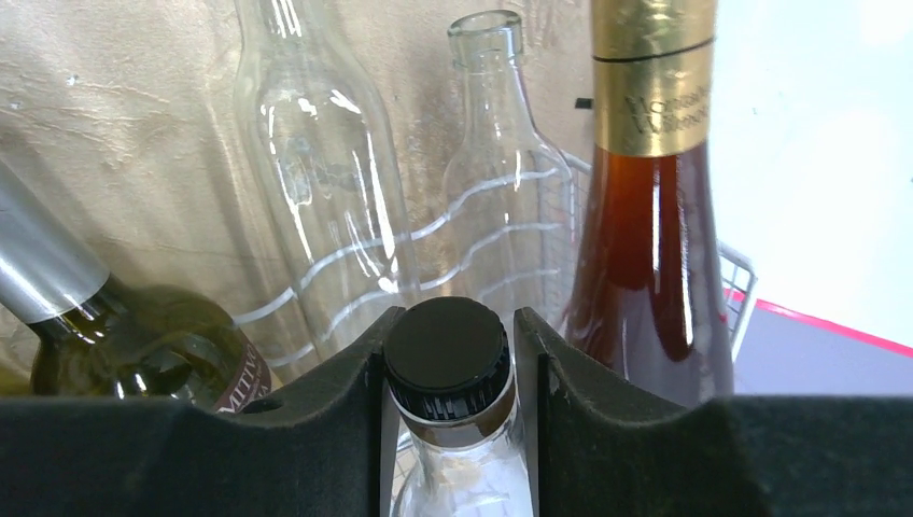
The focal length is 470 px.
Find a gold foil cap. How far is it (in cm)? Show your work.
Pixel: (642, 27)
Endpoints: (592, 30), (714, 30)
Size in the image = 714 - 592 = 122 px
True size ~ 2.6 cm
Distance = focal length * true size / size in the image = 470 * 2.6 / 122 = 10.0 cm
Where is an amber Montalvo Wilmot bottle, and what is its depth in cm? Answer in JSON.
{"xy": [648, 315], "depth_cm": 15.1}
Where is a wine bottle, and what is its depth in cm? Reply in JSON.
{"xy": [146, 341], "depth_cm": 17.2}
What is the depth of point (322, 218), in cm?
24.3
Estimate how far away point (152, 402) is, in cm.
3.5
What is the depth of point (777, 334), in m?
0.329
